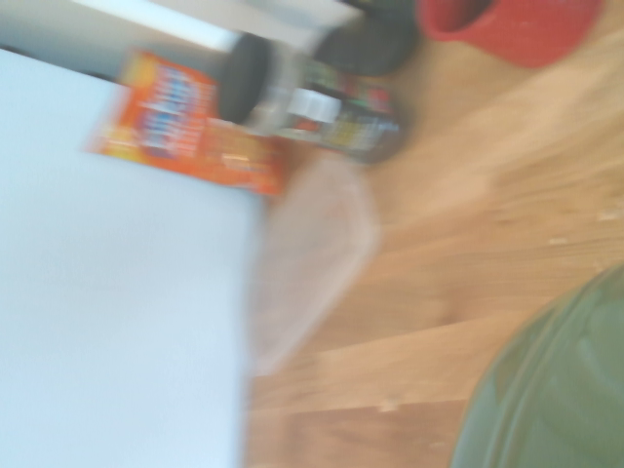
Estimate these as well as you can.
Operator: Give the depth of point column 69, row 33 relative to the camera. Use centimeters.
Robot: 63.8 centimeters or so.
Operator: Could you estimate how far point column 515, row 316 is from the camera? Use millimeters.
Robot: The camera is 358 millimeters from point column 515, row 316.
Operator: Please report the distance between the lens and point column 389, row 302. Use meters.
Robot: It's about 0.454 meters away.
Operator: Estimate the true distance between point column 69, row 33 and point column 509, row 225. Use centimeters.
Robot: That's roughly 51.0 centimeters.
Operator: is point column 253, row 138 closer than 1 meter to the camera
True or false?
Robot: True
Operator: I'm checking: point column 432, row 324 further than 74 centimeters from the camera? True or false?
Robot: False
